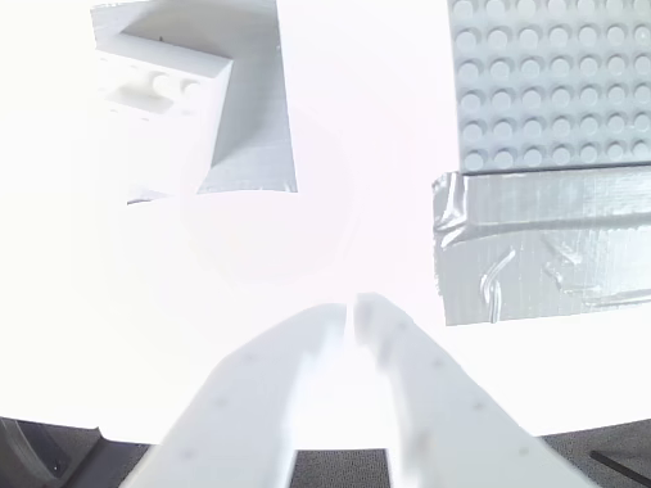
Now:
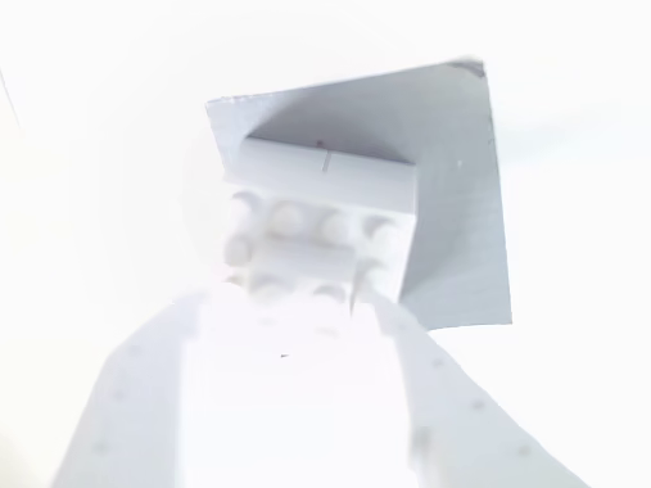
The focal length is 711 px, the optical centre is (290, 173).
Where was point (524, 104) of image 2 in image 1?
[305, 20]
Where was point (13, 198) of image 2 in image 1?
out of view
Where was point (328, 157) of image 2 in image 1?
[165, 45]
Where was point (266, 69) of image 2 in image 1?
out of view
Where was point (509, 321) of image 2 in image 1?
[295, 189]
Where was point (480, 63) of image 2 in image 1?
out of view
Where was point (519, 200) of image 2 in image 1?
[301, 91]
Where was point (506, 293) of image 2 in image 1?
[293, 165]
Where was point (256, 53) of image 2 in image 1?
out of view
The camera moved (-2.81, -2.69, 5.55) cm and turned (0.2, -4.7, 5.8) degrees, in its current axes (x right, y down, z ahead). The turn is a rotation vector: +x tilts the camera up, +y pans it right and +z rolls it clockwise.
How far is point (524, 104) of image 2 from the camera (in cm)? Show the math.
Match in image 1: (305, 20)
Lens distortion: too large to triangulate
Estimated depth ~ 12.1 cm
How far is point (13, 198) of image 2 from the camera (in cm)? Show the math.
Match in image 1: out of view, so can't triangulate
Estimated depth ~ 14.9 cm
